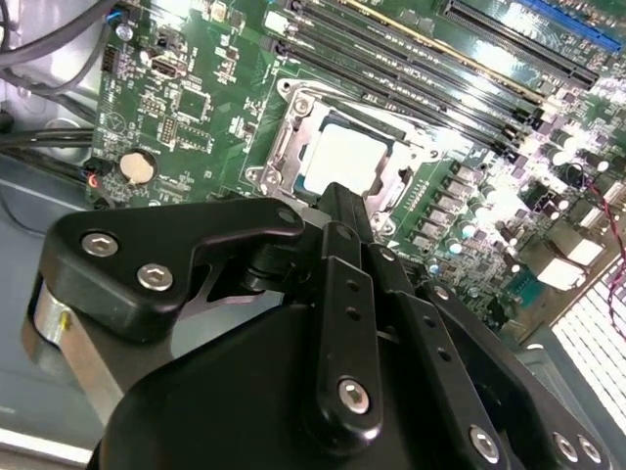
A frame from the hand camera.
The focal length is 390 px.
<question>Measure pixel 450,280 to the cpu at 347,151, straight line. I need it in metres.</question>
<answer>0.125 metres</answer>
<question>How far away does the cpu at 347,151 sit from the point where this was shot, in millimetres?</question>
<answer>223 millimetres</answer>
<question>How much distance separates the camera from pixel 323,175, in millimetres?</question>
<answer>231 millimetres</answer>
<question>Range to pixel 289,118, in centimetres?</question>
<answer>21.9 centimetres</answer>
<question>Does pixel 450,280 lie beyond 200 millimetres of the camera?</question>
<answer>yes</answer>
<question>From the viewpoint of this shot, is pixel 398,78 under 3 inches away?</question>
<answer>no</answer>
